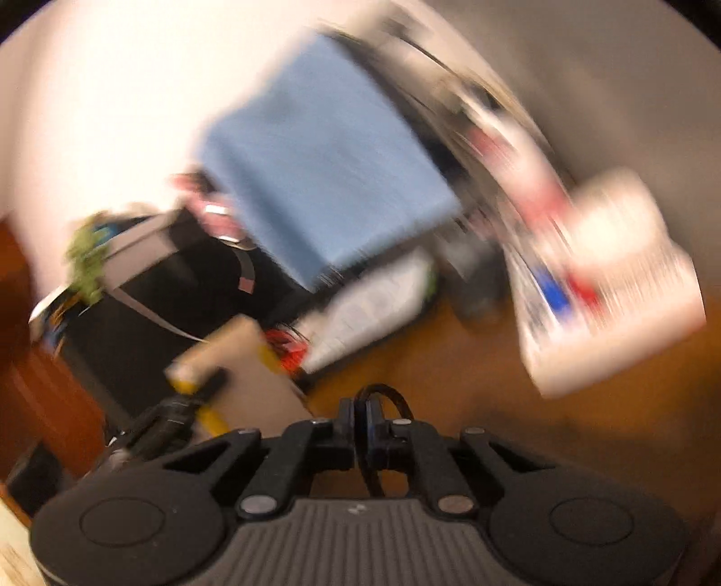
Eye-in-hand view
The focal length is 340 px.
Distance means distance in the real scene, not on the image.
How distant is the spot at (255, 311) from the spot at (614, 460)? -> 69.6 cm
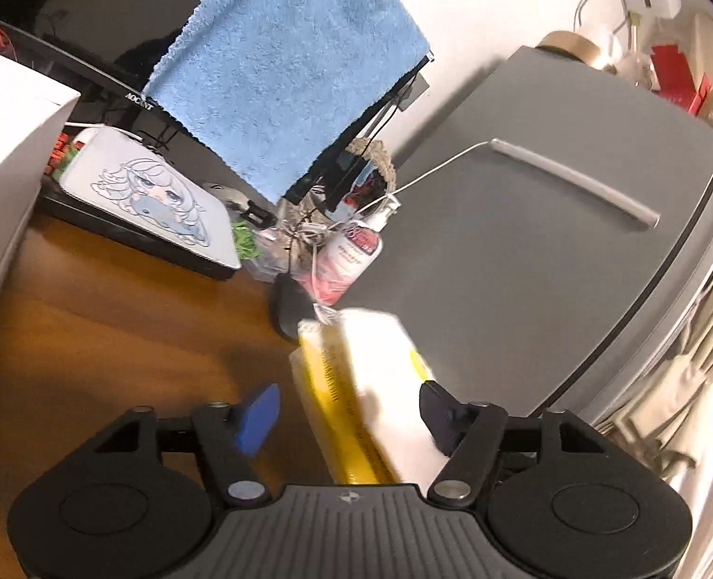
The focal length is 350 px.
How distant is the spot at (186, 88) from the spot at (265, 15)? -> 13.5 cm
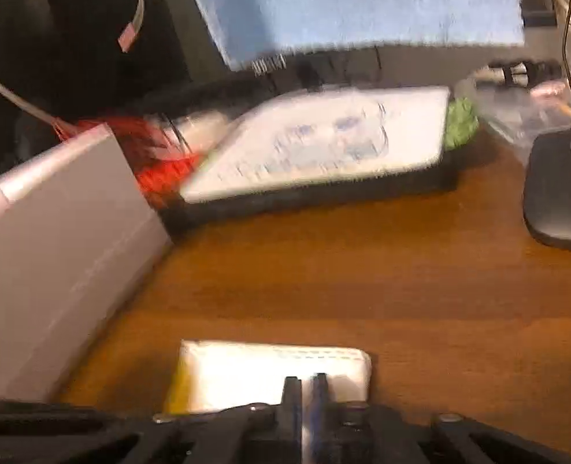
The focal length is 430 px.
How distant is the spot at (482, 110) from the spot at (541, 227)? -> 18.1 cm
